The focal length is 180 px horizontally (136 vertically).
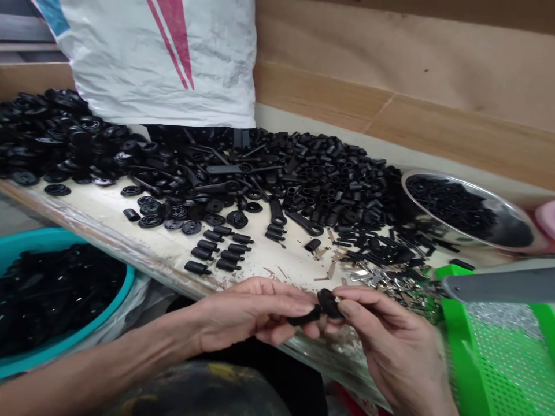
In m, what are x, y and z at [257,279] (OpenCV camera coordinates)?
(-0.025, 0.109, 0.207)

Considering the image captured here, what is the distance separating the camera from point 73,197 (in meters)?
0.290

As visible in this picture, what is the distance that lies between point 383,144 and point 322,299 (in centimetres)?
54.1

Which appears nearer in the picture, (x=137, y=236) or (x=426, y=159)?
(x=137, y=236)

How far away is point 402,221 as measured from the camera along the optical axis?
0.455m

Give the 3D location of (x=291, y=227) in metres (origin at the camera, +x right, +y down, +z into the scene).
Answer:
(0.025, 0.051, 0.370)

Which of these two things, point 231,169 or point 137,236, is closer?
point 137,236

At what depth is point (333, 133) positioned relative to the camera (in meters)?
0.539

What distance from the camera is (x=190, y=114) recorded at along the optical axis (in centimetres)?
35.4

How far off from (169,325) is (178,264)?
4.72 inches

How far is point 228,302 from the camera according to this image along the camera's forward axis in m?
0.162

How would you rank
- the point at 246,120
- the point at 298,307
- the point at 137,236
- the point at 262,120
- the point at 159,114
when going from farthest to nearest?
the point at 262,120 > the point at 246,120 > the point at 159,114 > the point at 137,236 > the point at 298,307

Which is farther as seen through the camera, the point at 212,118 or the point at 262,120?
the point at 262,120

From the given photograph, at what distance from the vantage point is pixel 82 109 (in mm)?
311

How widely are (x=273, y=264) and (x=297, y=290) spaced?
3.85 inches

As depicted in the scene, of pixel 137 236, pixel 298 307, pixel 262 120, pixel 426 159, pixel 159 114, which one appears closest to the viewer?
pixel 298 307

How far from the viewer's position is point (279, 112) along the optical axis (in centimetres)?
55.0

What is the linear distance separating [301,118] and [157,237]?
0.557 m

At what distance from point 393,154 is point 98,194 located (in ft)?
2.339

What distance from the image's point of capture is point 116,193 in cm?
31.4

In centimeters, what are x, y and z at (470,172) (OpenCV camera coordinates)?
(47.4, -11.7, 51.6)

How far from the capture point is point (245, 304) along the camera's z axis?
163 mm

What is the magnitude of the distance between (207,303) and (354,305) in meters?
0.138
